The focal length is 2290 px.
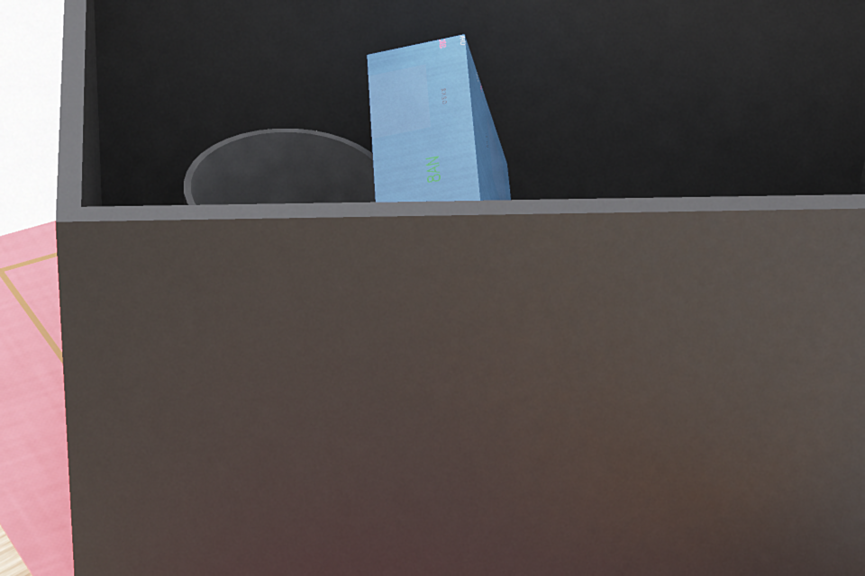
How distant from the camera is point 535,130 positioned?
1.07m

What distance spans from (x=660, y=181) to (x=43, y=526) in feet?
1.11

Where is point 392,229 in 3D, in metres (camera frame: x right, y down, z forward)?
(-0.014, -0.020, 0.782)

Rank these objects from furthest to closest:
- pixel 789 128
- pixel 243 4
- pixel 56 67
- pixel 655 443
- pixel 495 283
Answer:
pixel 56 67 → pixel 789 128 → pixel 243 4 → pixel 655 443 → pixel 495 283

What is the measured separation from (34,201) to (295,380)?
1.82 m

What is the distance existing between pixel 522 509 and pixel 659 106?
0.27m

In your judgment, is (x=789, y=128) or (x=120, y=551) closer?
(x=120, y=551)

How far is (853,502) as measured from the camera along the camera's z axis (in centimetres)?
88.5

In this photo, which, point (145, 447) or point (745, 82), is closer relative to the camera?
point (145, 447)

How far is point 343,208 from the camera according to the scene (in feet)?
2.56

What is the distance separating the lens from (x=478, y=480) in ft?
2.81

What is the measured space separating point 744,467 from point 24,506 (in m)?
0.31

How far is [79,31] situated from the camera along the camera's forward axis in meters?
0.86

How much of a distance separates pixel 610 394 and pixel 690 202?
0.09 metres

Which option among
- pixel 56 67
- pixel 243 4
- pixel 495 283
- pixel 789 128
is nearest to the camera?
pixel 495 283

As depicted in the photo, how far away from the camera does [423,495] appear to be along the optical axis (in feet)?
2.82

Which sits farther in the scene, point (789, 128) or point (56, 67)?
point (56, 67)

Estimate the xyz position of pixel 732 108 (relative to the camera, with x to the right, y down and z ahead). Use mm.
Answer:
(141, -84, 1073)

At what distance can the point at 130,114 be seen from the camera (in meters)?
1.04

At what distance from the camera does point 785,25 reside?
3.439ft

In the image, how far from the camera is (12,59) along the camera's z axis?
9.255 ft

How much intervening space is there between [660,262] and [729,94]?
11.14 inches

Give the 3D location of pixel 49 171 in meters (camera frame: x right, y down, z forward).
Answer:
(-0.441, -0.134, 2.635)
